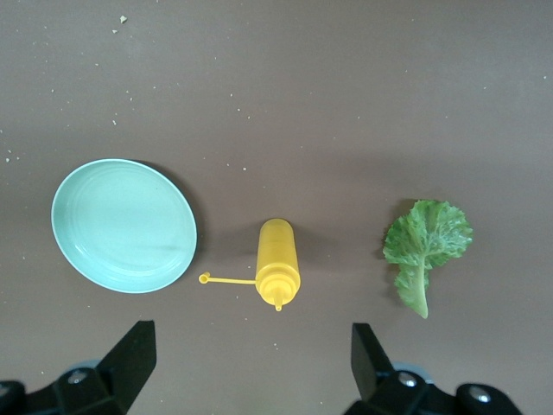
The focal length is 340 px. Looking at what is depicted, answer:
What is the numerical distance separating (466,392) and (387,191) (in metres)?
0.382

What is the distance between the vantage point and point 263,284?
0.340 meters

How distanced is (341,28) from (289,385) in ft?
1.808

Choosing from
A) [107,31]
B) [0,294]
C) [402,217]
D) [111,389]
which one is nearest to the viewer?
[111,389]

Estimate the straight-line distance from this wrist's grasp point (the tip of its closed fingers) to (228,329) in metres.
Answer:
0.403

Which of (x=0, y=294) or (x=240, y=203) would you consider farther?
(x=0, y=294)

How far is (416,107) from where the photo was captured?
422 mm

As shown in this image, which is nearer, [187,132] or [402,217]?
[187,132]

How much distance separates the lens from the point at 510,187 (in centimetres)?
45.5

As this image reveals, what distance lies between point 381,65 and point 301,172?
0.165 metres

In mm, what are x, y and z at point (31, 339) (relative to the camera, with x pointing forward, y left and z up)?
(547, 409, -215)

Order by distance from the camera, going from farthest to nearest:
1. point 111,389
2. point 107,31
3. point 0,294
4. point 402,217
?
point 0,294 > point 402,217 > point 107,31 > point 111,389

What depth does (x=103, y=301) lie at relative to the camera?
0.522 meters

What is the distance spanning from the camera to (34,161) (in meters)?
0.449

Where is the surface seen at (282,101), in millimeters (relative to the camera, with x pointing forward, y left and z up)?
(421, -5, 135)

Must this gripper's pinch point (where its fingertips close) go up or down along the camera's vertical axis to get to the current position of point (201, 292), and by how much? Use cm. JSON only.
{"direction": "down", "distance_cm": 6.9}

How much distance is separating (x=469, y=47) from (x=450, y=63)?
0.087 feet

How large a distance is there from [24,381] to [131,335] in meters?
0.635

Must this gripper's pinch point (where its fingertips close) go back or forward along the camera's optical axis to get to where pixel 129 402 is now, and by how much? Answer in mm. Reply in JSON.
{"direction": "back", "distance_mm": 39}

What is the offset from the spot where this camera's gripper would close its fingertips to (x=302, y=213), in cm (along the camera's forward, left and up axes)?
(30.7, -4.5, 5.3)

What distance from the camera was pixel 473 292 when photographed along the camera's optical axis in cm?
51.0

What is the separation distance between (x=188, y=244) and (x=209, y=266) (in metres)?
0.052

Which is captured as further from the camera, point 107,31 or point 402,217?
point 402,217

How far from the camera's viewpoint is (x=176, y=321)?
0.533 m

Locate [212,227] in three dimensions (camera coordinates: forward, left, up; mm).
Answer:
(479, 95, -27)

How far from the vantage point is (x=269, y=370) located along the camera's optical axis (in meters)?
0.564

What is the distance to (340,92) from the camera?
417mm
